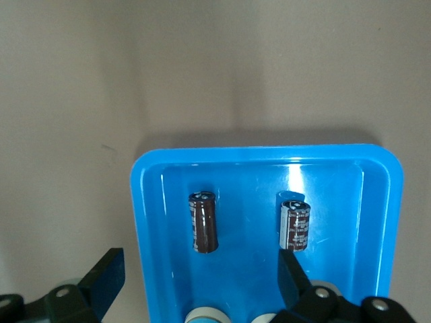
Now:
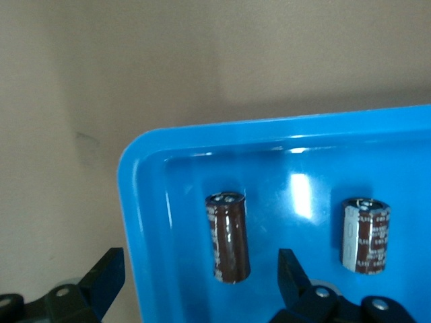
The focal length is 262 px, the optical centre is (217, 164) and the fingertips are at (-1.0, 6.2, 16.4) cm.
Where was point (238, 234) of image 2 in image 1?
[209, 220]
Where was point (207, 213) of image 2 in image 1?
[189, 205]
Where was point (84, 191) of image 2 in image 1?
[105, 185]
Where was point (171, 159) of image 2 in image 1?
[167, 167]
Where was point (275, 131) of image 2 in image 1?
[237, 155]
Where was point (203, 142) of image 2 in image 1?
[188, 159]
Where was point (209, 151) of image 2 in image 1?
[193, 164]
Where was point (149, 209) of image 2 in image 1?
[151, 201]
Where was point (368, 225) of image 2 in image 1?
[295, 219]
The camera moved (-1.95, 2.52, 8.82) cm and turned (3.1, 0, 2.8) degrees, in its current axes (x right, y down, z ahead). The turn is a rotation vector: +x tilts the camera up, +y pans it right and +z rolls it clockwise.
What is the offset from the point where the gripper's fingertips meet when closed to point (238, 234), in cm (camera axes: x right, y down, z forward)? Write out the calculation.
Same point in image 1: (209, 220)
Lens distortion: small
With the camera's turn undone = (209, 220) rotated by (-3.1, 0, -2.8) degrees = (212, 235)
Shift in x = 212 - 238 = -26 px
Pixels from centre = 212 - 217 = -5 px
Depth = (focal length * move right - pixels from centre * move ahead) / shift = (262 * (-1.95) - (-5) * 8.82) / (-26) = (-510.9 - (-44.1)) / (-26) = -466.8 / (-26) = 18.0 cm
Right of the camera = (x - centre x) * depth / focal length = (238 - 217) * 18.0 / 262 = 1.4 cm
Down from the camera = (y - centre y) * depth / focal length = (234 - 164) * 18.0 / 262 = 4.8 cm
Offset = (right, down, depth) - fingertips = (1.4, 4.8, 18.0) - (-1.0, 6.2, 16.4) = (2.4, -1.4, 1.6) cm
Would closing now pinch that exact spot? no
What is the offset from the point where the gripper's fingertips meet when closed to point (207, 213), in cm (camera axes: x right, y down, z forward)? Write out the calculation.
Same point in image 1: (189, 205)
Lens distortion: small
With the camera's turn undone = (189, 205) rotated by (-3.1, 0, -2.8) degrees = (191, 221)
Shift in x = 191 - 207 = -16 px
Pixels from centre = 191 - 217 = -26 px
Depth = (focal length * move right - pixels from centre * move ahead) / shift = (262 * (-1.95) - (-26) * 8.82) / (-16) = (-510.9 - (-229.32)) / (-16) = -281.58 / (-16) = 17.6 cm
Right of the camera = (x - centre x) * depth / focal length = (207 - 217) * 17.6 / 262 = -0.7 cm
Down from the camera = (y - centre y) * depth / focal length = (213 - 164) * 17.6 / 262 = 3.3 cm
Offset = (right, down, depth) - fingertips = (-0.7, 3.3, 17.6) - (-1.0, 6.2, 16.4) = (0.3, -2.9, 1.2) cm
Would closing now pinch that exact spot? no
